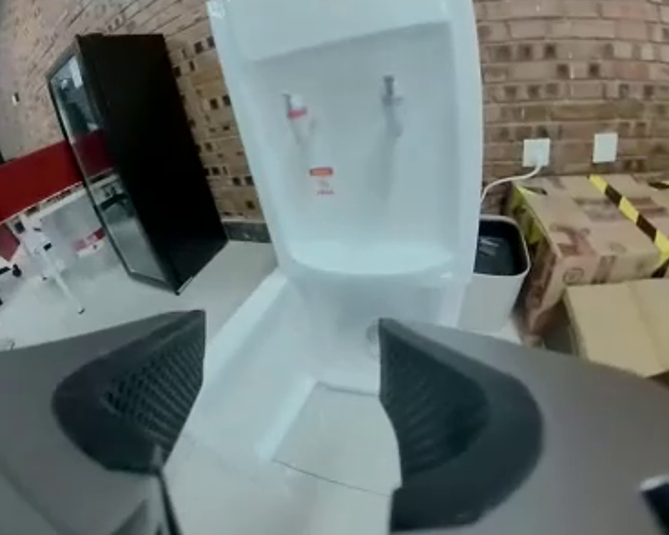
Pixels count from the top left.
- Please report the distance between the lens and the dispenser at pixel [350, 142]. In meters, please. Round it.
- Its depth is about 0.30 m.
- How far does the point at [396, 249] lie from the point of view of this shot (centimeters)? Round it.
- I'd estimate 38 cm.
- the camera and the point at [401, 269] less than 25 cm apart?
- no
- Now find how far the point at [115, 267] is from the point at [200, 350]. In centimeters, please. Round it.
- My estimate is 157 cm.
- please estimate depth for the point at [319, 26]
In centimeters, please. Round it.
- Looks like 20 cm.
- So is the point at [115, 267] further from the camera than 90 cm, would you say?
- yes
